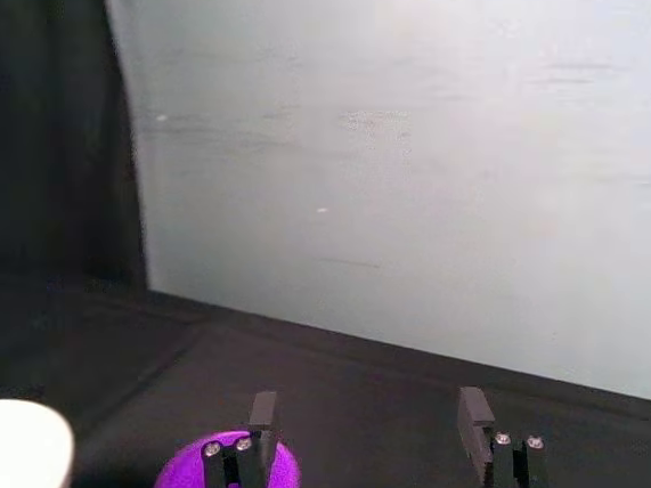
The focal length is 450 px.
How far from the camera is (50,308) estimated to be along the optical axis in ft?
1.72

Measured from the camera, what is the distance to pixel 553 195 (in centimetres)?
63.3

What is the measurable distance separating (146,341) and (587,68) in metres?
0.63

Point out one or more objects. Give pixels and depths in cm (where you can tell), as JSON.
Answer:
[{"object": "cup", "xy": [284, 473]}, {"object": "bowl", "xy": [19, 445], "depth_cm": 26.6}]

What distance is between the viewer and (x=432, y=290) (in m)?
0.75

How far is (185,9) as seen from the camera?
751 mm

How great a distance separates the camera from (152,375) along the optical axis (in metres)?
0.41

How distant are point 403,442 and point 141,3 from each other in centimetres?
81.0

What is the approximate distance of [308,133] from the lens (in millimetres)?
740

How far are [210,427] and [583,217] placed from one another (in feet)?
1.85

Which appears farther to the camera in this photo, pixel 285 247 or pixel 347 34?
pixel 285 247

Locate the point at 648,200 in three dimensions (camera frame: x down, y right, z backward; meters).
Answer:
(-0.060, 0.438, -0.591)

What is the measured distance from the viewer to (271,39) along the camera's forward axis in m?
0.71

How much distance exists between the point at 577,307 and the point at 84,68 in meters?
0.90

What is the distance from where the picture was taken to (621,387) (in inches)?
27.17

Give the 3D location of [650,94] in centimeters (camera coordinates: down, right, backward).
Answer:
(-19.1, 41.3, -55.2)

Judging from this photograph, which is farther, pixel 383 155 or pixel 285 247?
pixel 285 247

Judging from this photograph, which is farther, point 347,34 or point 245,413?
point 347,34
